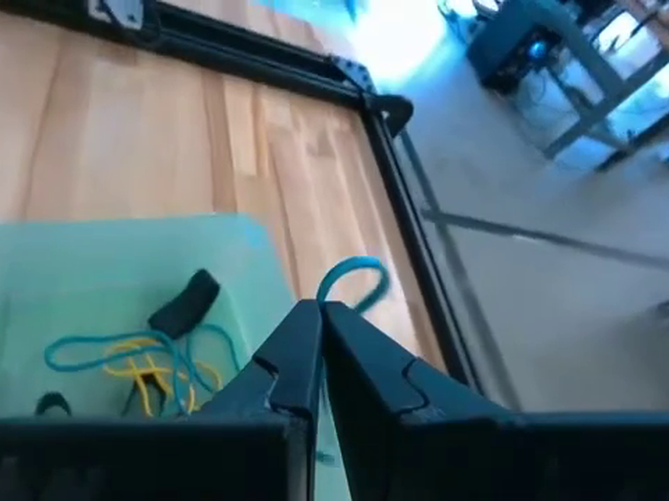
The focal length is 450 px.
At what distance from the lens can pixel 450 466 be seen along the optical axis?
0.050 metres

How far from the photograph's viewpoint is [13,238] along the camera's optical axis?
22.4cm

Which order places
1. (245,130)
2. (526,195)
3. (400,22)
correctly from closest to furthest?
(245,130)
(526,195)
(400,22)

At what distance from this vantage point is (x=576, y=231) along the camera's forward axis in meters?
2.692

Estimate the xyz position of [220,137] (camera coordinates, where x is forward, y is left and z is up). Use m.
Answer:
(0.442, 0.113, 0.113)

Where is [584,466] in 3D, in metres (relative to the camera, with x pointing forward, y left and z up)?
(0.038, -0.020, -0.017)

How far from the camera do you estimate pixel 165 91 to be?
437mm

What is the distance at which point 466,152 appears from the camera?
262.1 centimetres

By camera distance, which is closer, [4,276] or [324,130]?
[4,276]

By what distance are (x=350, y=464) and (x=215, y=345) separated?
250 mm

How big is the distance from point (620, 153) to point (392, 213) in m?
3.777

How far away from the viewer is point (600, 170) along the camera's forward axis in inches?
133.62

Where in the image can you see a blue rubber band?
(349, 279)

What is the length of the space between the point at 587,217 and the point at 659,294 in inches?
22.09

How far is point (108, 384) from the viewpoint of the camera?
0.877 ft

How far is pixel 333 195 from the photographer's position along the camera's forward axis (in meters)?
0.475

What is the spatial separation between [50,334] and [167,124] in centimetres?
22.9

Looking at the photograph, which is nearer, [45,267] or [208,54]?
[45,267]
